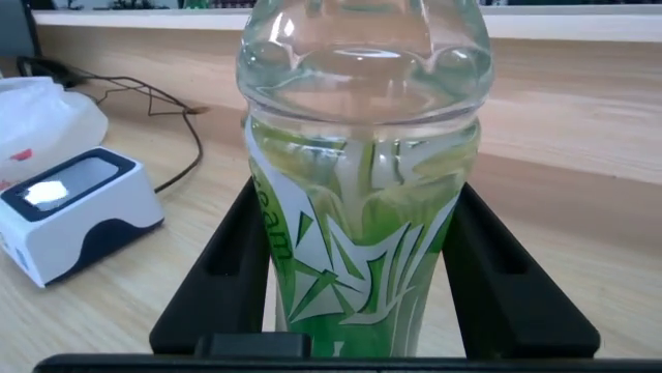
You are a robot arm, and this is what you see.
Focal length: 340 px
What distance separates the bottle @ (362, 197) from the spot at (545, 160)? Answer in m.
0.391

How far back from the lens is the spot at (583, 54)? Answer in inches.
12.8

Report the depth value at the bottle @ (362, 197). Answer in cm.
8.0

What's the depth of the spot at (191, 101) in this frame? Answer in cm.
68.7

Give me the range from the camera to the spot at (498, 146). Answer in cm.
40.8

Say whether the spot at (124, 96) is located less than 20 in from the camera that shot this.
No.

